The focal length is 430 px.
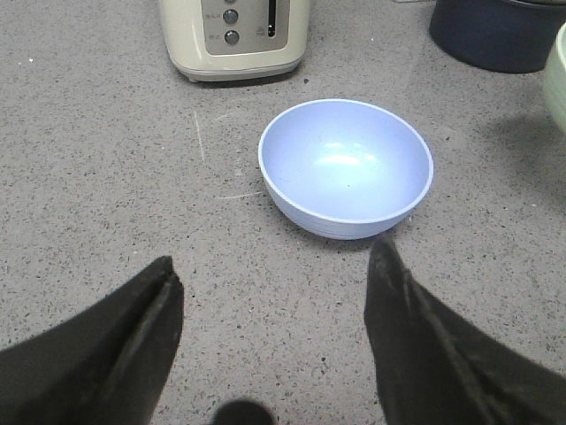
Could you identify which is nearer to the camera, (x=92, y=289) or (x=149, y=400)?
(x=149, y=400)

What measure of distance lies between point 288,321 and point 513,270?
0.583ft

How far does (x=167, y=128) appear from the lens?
426 mm

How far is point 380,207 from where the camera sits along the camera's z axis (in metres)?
0.35

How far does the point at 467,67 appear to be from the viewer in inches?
20.18

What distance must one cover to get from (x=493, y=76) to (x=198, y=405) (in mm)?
457

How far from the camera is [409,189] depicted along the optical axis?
337 millimetres

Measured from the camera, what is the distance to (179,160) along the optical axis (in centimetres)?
39.8

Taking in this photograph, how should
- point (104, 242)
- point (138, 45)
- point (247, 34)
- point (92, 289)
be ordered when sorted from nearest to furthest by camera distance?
point (92, 289), point (104, 242), point (247, 34), point (138, 45)

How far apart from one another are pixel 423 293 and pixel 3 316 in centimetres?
30.3

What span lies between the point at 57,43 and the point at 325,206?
37.9cm

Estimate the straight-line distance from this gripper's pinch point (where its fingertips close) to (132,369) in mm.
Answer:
45

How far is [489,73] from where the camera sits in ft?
1.66

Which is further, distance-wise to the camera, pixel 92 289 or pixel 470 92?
pixel 470 92

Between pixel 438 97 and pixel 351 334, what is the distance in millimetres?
292

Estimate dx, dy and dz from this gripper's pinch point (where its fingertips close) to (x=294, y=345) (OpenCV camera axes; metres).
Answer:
(0.008, 0.068, 0.176)

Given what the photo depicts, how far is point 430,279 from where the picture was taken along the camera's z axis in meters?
0.33

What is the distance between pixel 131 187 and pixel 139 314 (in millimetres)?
313

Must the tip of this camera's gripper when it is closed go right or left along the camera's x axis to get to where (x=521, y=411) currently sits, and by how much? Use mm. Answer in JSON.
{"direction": "right", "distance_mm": 30}

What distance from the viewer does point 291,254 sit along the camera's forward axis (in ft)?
1.11

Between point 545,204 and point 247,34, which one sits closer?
point 545,204

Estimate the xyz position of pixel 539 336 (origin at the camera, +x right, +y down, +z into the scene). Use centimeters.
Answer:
(17.6, 9.7, 30.4)

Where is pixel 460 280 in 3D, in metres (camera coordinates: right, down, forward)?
(0.133, 0.064, 0.330)

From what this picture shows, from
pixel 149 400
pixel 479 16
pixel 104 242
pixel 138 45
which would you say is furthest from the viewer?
pixel 138 45

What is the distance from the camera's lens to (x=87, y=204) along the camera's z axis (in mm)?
361

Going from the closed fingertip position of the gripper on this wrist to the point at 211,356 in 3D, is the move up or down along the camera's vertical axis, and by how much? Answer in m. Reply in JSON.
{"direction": "down", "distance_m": 0.072}

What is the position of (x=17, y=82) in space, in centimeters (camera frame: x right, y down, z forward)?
(-27.9, -11.7, 46.2)
